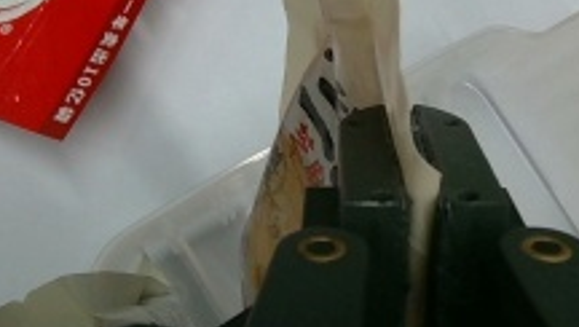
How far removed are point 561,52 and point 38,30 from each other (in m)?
0.24

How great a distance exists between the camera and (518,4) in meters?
0.33

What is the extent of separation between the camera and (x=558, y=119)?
0.29 metres

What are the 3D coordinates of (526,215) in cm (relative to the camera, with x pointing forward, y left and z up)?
(30.1, -12.6, -2.8)

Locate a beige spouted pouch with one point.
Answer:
(331, 52)

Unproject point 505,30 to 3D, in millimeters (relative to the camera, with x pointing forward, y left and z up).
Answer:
(262, -102, 63)

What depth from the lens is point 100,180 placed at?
0.27m

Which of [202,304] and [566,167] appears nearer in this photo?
[202,304]

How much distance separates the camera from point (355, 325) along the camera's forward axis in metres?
0.06

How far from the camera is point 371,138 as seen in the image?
0.09m

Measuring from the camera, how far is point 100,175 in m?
0.27

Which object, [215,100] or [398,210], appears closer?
[398,210]

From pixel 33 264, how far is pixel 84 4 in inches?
4.56

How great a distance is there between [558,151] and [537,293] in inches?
10.46

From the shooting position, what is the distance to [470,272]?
7.8 centimetres

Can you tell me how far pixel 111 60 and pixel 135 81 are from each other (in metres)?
0.03

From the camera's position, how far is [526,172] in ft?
1.00
